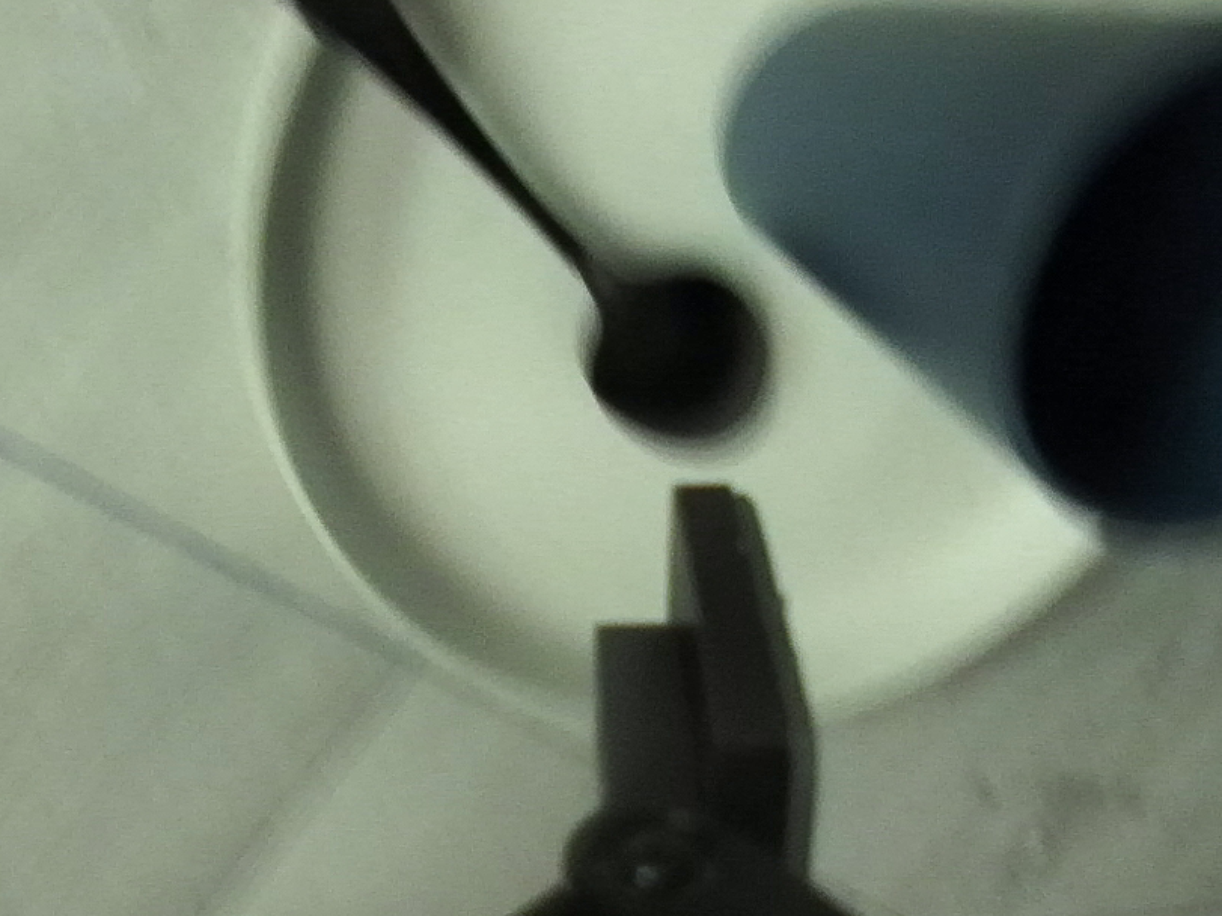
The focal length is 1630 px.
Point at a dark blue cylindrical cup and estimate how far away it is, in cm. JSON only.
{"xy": [1144, 216], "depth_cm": 33.0}
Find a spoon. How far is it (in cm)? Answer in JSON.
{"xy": [683, 339], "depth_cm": 37.4}
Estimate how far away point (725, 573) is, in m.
0.131
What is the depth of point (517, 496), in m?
0.395
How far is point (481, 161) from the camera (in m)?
0.346
